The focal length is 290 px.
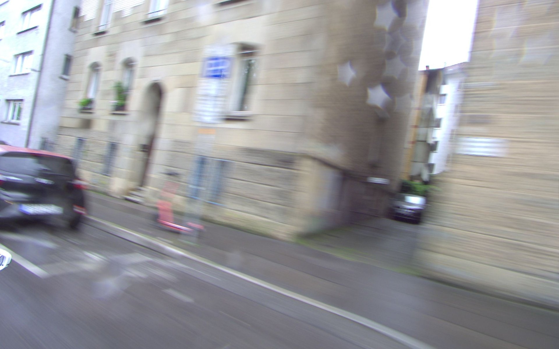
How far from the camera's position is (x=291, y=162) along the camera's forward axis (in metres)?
6.75

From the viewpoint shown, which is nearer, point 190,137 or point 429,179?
point 190,137

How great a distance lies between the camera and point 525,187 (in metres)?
4.55

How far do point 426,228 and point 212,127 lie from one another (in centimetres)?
1242

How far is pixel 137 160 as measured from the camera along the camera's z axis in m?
10.4

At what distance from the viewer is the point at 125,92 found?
11359 millimetres

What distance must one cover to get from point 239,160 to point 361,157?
16.8 ft

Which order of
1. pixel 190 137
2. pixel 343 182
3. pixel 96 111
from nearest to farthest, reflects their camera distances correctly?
pixel 190 137, pixel 343 182, pixel 96 111

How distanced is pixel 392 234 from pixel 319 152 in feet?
16.5

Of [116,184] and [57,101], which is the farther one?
[57,101]

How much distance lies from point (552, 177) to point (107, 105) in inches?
526

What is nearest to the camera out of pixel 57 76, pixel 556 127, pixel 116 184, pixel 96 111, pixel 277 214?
pixel 556 127

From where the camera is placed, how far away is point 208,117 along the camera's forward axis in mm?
5451

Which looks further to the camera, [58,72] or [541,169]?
[58,72]

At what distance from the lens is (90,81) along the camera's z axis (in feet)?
41.6

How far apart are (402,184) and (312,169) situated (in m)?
13.0

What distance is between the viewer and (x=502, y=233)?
462 centimetres

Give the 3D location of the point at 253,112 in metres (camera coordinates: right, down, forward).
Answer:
(-0.72, -1.77, 7.56)

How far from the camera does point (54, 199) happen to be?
531 cm

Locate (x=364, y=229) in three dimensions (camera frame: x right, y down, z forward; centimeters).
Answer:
(277, 151, 944)

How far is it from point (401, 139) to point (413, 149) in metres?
8.39

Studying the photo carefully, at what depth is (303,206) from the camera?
713 centimetres

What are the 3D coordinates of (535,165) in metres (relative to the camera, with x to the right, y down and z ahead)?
(4.00, -0.26, 4.51)
